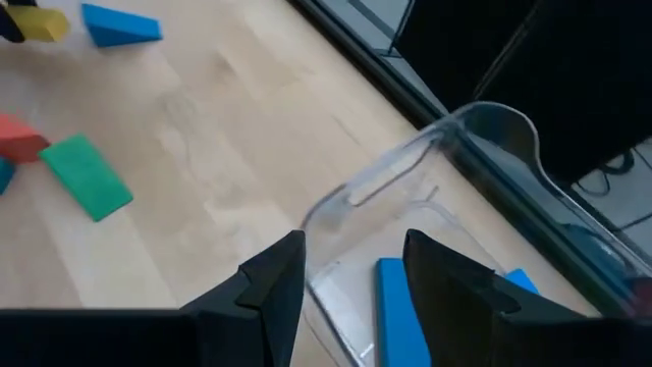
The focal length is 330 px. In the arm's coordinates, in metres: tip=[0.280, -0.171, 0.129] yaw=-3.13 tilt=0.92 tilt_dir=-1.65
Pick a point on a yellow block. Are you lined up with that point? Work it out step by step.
Yellow block: pixel (44, 25)
Where the gripper would land, going straight down: (321, 318)
Error right in the picture ~ -0.236 m
Error up in the picture ~ 0.211 m
Picture right, in the arm's axes = (cos(yaw), sin(yaw)) = (cos(-3.13), sin(-3.13)) = (-1.000, -0.012)
Picture up, in the arm's axes = (-sin(yaw), cos(yaw)) = (0.012, -1.000)
Move = error right * picture right + error up * picture up = -0.236 * (-1.000, -0.012) + 0.211 * (0.012, -1.000) = (0.239, -0.208) m
New position = tip + move = (0.280, -0.171) + (0.239, -0.208) = (0.519, -0.379) m
Length of the move = sqrt(0.239**2 + (-0.208)**2) = 0.317 m
Lined up (within 0.02 m)? 0.317 >= 0.02, so no
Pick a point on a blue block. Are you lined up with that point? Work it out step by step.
Blue block: pixel (116, 29)
Where the gripper would land, going straight down: (321, 318)
Error right in the picture ~ -0.196 m
Error up in the picture ~ 0.241 m
Picture right, in the arm's axes = (cos(yaw), sin(yaw)) = (cos(-3.13), sin(-3.13)) = (-1.000, -0.012)
Picture up, in the arm's axes = (-sin(yaw), cos(yaw)) = (0.012, -1.000)
Move = error right * picture right + error up * picture up = -0.196 * (-1.000, -0.012) + 0.241 * (0.012, -1.000) = (0.199, -0.239) m
New position = tip + move = (0.280, -0.171) + (0.199, -0.239) = (0.479, -0.410) m
Length of the move = sqrt(0.199**2 + (-0.239)**2) = 0.311 m
Lined up (within 0.02 m)? 0.311 >= 0.02, so no
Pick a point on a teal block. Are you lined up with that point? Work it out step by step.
Teal block: pixel (79, 167)
Where the gripper would land, going straight down: (321, 318)
Error right in the picture ~ -0.176 m
Error up in the picture ~ 0.092 m
Picture right, in the arm's axes = (cos(yaw), sin(yaw)) = (cos(-3.13), sin(-3.13)) = (-1.000, -0.012)
Picture up, in the arm's axes = (-sin(yaw), cos(yaw)) = (0.012, -1.000)
Move = error right * picture right + error up * picture up = -0.176 * (-1.000, -0.012) + 0.092 * (0.012, -1.000) = (0.177, -0.090) m
New position = tip + move = (0.280, -0.171) + (0.177, -0.090) = (0.457, -0.261) m
Length of the move = sqrt(0.177**2 + (-0.090)**2) = 0.199 m
Lined up (within 0.02 m)? 0.199 >= 0.02, so no
